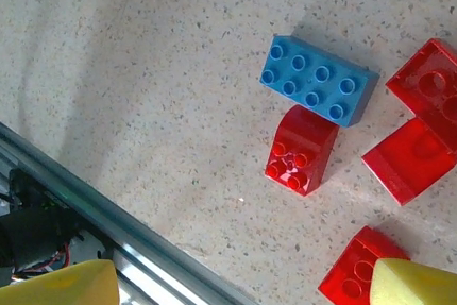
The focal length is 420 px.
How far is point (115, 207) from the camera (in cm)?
42.3
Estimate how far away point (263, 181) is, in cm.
29.8
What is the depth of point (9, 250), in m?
0.412
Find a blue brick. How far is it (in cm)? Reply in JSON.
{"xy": [324, 83], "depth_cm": 23.6}
